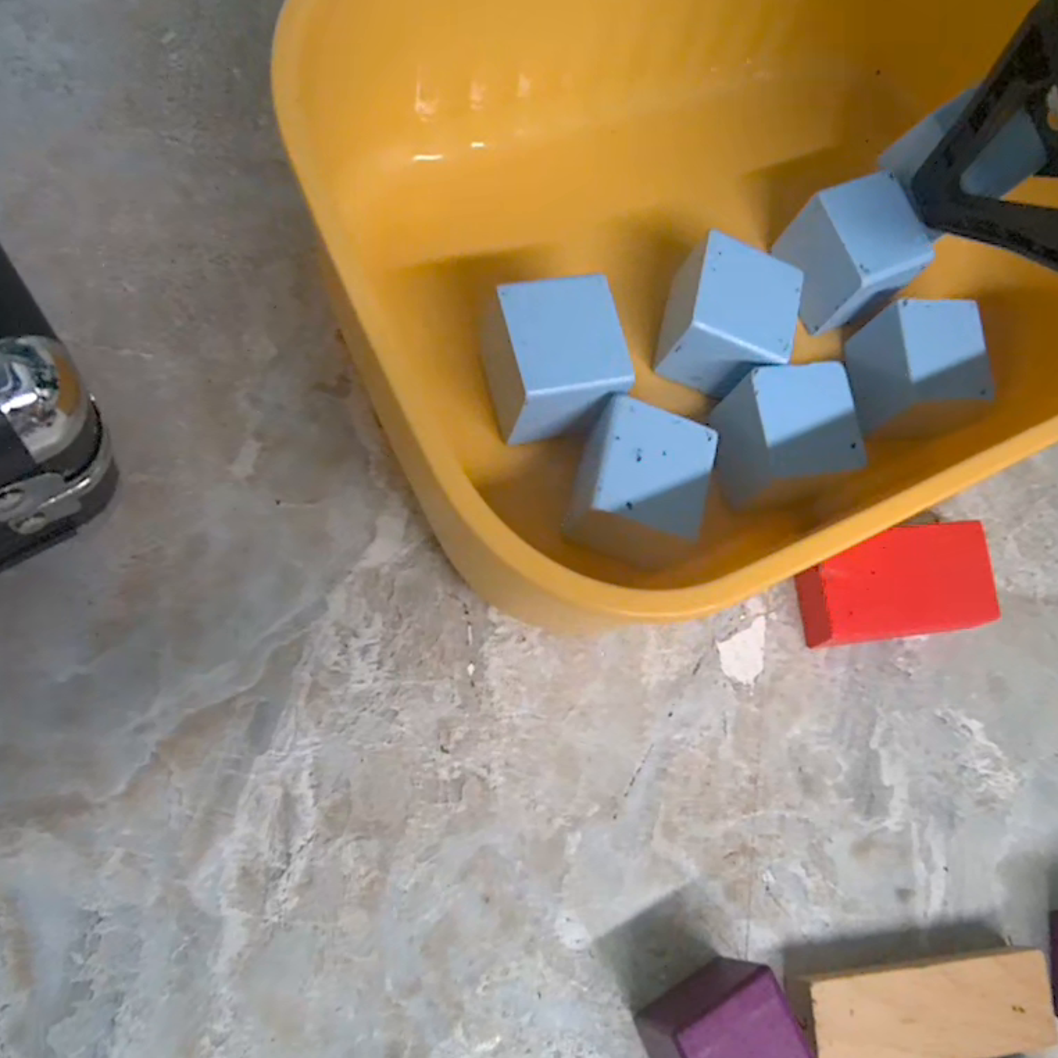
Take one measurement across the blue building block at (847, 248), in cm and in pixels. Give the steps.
Physical span ~ 3.6 cm
Opposite edges: (815, 197), (883, 303)
Span in pixels = sqrt((883 - 815)**2 + (303 - 197)**2) = 126 px
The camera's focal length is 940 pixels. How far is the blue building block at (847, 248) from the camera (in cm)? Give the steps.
Distance from the camera = focal length * physical span / span in pixels = 940 * 3.6 / 126 = 26.9 cm
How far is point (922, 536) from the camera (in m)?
0.281
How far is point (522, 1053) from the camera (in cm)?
23.0
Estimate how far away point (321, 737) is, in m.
0.231
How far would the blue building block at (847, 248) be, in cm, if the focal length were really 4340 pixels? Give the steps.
Distance from the camera = focal length * physical span / span in pixels = 4340 * 3.6 / 126 = 124.0 cm
